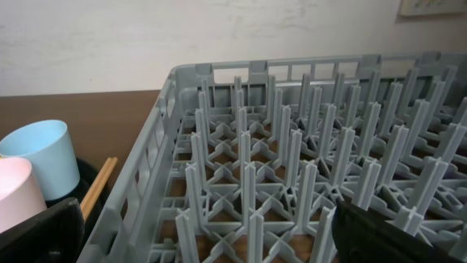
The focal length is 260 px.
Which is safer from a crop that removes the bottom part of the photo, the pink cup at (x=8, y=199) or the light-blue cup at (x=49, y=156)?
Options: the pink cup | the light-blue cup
the light-blue cup
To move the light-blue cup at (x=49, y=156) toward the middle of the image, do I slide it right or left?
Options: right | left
right
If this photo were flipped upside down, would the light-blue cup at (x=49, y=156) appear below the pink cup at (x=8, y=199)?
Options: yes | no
yes
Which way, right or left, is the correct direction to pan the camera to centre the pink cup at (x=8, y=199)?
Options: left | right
left
